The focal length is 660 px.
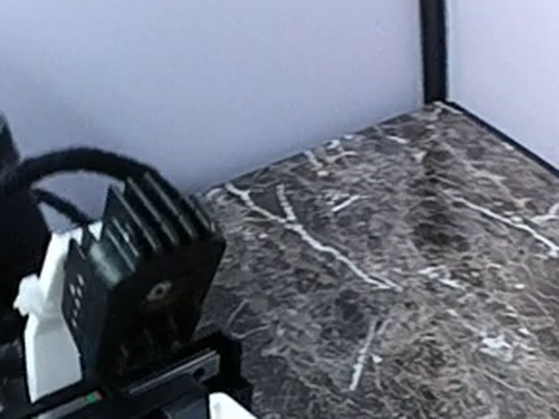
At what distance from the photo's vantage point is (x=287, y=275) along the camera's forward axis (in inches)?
27.27

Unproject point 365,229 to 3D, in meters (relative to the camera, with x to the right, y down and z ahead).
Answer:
(0.097, 0.022, 0.736)

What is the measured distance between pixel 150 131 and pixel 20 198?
0.597 meters

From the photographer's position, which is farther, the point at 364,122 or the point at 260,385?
the point at 364,122

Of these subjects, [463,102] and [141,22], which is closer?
[141,22]

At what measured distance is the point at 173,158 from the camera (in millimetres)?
853

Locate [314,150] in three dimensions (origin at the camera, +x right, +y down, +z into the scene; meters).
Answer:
(0.047, -0.079, 0.884)

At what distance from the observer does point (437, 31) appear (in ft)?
3.057

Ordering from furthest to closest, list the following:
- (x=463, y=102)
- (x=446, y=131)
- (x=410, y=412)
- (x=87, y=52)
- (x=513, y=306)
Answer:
(x=463, y=102)
(x=446, y=131)
(x=87, y=52)
(x=513, y=306)
(x=410, y=412)

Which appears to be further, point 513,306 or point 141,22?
point 141,22

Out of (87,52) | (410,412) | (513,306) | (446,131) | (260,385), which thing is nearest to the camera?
(410,412)

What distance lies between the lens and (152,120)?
2.650ft

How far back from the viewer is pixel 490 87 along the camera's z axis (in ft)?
2.894

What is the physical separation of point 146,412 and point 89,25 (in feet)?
1.985

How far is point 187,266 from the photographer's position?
0.545 ft

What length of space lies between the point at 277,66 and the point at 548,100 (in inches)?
13.96

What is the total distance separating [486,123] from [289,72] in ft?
0.960

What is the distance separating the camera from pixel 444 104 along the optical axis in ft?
3.086

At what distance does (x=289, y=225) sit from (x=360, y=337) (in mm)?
191

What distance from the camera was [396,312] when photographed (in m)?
0.632

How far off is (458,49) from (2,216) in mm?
825

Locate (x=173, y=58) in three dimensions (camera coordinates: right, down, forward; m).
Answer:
(-0.126, -0.185, 0.783)

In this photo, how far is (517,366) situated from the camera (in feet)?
1.843
